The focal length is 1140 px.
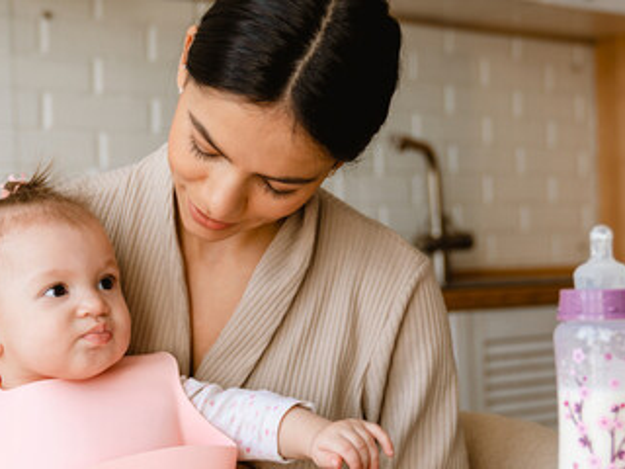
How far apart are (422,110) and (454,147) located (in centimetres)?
17

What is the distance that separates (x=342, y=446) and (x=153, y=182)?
528 mm

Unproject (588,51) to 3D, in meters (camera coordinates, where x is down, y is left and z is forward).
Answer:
(-0.65, -0.99, 4.05)

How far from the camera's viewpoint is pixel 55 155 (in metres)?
2.89

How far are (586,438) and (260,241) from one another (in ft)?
2.29

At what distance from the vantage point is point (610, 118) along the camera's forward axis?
4.03 meters

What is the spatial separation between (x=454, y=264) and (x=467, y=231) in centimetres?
13

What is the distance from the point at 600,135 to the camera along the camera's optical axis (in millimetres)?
4062

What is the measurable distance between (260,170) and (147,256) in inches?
13.1

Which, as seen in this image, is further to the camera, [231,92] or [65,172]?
[65,172]

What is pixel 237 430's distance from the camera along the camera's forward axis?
4.53 feet

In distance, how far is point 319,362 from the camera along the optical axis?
5.04ft

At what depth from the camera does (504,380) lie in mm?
3051

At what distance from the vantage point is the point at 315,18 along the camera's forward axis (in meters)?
1.21

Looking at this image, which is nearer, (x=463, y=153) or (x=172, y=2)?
(x=172, y=2)

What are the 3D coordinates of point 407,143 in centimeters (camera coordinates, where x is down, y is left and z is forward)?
(-28, -29, 351)

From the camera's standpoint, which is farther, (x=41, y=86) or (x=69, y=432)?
(x=41, y=86)

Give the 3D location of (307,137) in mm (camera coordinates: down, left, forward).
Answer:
(-106, 5, 1249)

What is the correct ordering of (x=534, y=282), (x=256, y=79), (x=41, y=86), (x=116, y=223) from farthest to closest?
(x=534, y=282)
(x=41, y=86)
(x=116, y=223)
(x=256, y=79)

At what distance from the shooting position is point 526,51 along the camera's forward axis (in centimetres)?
387

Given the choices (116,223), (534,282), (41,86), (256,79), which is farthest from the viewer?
(534,282)

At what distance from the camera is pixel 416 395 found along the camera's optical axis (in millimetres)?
1539

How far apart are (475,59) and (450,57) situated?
0.11 m
